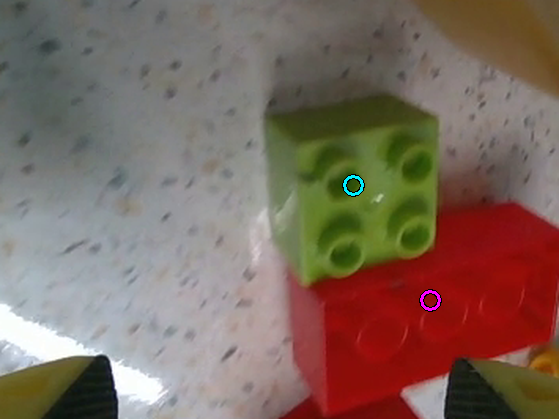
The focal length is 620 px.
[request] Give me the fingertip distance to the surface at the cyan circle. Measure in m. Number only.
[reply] 0.044
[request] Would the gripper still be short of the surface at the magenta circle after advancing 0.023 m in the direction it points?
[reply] yes
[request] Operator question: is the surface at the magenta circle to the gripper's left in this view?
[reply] no
